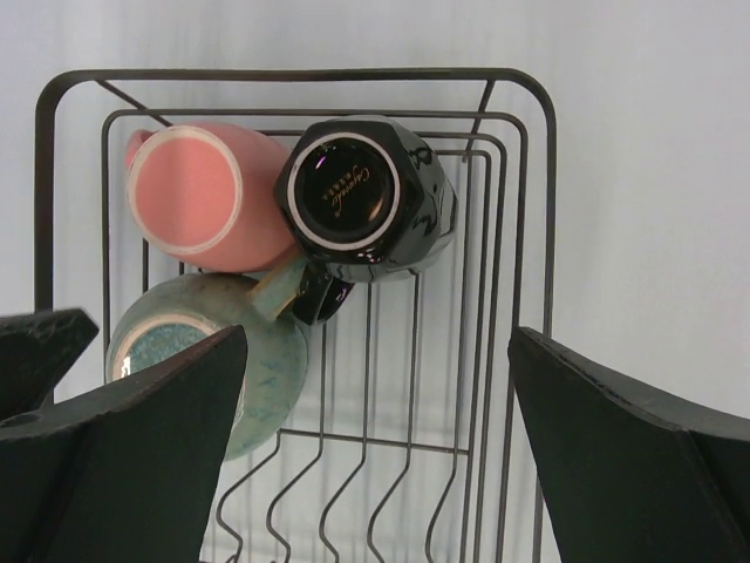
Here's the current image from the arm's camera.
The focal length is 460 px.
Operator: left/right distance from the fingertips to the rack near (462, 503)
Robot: right: 5.8 centimetres
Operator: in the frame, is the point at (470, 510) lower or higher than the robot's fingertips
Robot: lower
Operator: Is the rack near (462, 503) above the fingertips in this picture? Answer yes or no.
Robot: no
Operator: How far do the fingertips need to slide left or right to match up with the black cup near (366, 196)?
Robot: left: 0.4 centimetres
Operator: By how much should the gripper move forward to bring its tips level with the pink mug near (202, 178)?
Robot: 8.2 centimetres
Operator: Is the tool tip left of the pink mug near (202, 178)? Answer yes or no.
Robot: no
